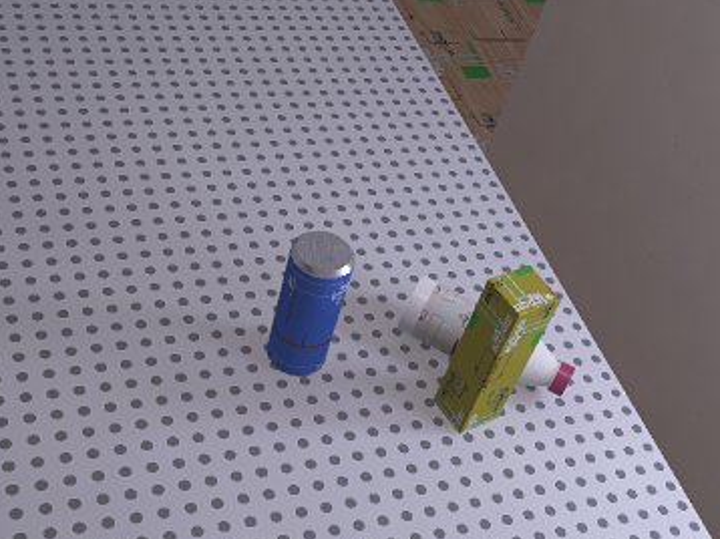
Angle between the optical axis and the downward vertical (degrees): 46
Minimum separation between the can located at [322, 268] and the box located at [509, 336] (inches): 4
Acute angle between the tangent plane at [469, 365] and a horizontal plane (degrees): 90
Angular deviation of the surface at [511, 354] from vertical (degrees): 0
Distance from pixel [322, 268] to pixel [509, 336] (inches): 6
